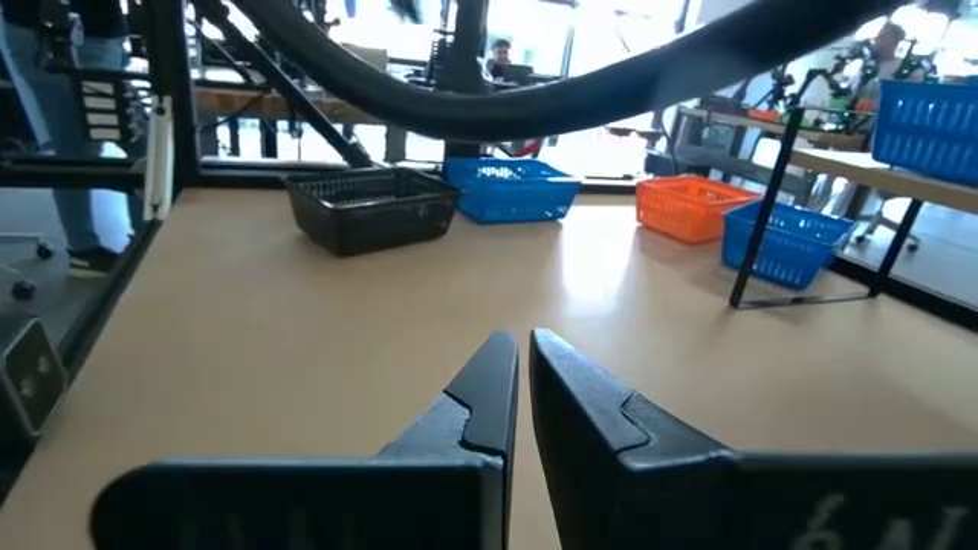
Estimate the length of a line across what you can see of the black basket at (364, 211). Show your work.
Physical size ≈ 16.4 cm
Edges: (296, 219), (457, 199)
Apparent size = √((457 − 296)² + (219 − 199)²) = 162 px
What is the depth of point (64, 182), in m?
0.541
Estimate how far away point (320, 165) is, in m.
0.681
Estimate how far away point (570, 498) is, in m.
0.077
